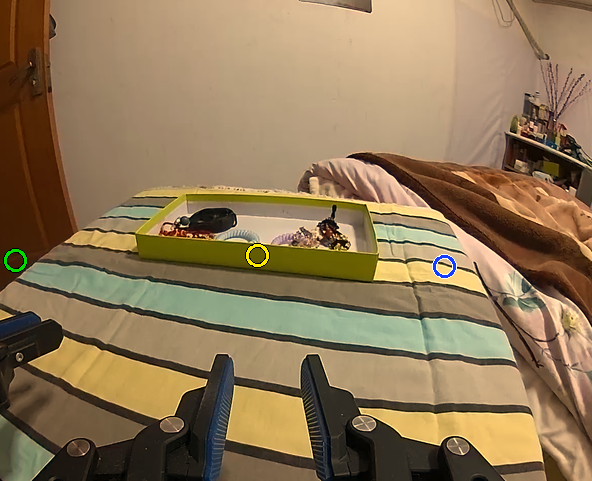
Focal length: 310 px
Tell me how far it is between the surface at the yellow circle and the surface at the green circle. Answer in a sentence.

I'd say 49.6 inches.

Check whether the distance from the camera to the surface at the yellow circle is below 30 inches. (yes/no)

yes

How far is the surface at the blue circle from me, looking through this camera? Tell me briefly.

14.0 inches, roughly.

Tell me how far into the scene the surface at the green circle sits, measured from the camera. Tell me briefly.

Close to 35.9 inches.

